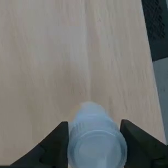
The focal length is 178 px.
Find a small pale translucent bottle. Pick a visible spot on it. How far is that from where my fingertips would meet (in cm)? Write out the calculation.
Where the fingertips would meet: at (89, 129), depth ~ 10.9 cm
Small pale translucent bottle: at (96, 147), depth ~ 8.3 cm
Forward = object depth - fingertip depth = 8.3 - 10.9 = -2.6 cm
Right of the fingertips ~ 0.1 cm
Down from the fingertips ~ 0.4 cm
Distance = sqrt(forward**2 + right**2 + down**2) = sqrt((-2.6)**2 + 0.1**2 + 0.4**2) = 2.6 cm
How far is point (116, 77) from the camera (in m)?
0.173
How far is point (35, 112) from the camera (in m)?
0.167
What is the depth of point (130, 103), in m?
0.177
